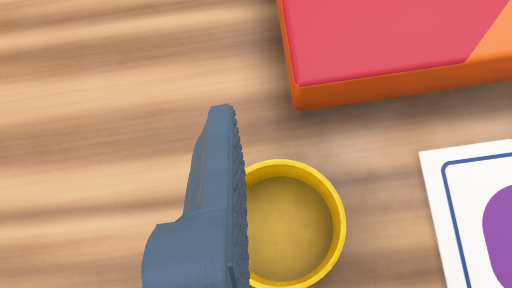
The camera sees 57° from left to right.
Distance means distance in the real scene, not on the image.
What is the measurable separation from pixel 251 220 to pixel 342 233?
2.87 inches

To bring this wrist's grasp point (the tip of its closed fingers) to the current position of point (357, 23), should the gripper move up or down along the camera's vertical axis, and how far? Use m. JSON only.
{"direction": "up", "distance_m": 0.072}

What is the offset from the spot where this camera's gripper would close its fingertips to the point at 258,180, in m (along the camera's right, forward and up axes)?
(0.008, 0.118, -0.027)

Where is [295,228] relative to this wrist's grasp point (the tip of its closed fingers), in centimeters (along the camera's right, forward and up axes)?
(3.3, 11.2, -5.9)

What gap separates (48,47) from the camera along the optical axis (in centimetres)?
36.3

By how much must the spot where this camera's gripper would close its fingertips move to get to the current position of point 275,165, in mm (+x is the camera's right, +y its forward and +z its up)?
(18, 81, -15)

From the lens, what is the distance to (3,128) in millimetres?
351

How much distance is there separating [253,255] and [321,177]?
3.05 inches

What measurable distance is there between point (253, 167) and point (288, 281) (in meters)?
0.083

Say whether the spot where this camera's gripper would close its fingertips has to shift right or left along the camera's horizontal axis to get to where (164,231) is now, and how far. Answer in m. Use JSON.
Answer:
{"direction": "left", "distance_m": 0.018}

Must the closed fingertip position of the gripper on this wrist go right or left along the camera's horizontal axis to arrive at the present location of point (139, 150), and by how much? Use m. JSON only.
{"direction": "left", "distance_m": 0.077}

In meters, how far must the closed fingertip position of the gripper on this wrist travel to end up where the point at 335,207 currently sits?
0.105

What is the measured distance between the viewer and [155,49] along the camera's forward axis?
1.170ft

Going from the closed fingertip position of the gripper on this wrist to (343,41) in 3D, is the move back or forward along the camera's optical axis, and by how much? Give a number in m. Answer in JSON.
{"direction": "forward", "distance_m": 0.086}

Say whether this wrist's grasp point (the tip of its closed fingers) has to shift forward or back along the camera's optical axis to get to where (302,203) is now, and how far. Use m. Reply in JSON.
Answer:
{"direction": "forward", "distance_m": 0.115}

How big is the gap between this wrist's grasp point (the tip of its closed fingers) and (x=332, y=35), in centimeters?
12.1

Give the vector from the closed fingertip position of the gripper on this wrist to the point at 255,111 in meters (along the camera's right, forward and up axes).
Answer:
(0.006, 0.137, 0.021)

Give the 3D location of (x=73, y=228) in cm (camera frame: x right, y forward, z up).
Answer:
(-12.8, 33.0, -5.9)

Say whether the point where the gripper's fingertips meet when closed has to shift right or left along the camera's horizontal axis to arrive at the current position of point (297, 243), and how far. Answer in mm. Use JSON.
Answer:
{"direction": "right", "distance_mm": 34}

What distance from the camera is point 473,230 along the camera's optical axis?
12.18 inches
